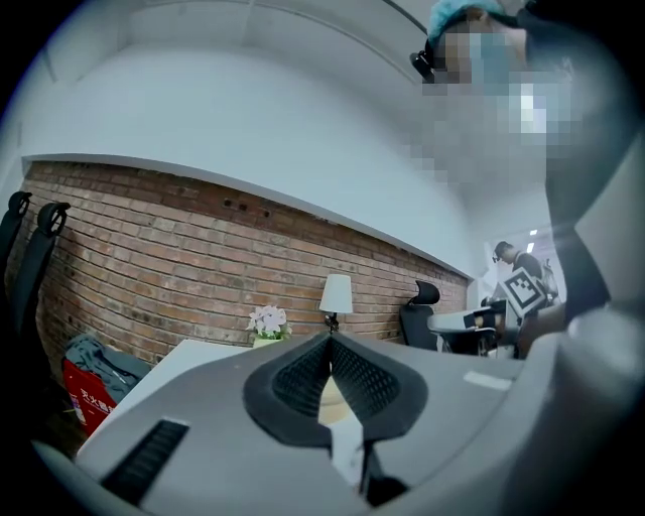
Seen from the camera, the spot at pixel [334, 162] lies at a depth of 80 cm.
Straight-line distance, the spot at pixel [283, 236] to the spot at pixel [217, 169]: 43 cm.
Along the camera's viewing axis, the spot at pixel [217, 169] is 50 cm out.
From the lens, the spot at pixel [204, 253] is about 56 cm away.
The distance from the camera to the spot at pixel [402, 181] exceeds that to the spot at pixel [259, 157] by 54 cm.
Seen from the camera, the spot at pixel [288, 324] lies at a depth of 69 cm.
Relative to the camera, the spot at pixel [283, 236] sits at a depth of 74 cm.
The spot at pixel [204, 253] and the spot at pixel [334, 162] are 82 cm apart.
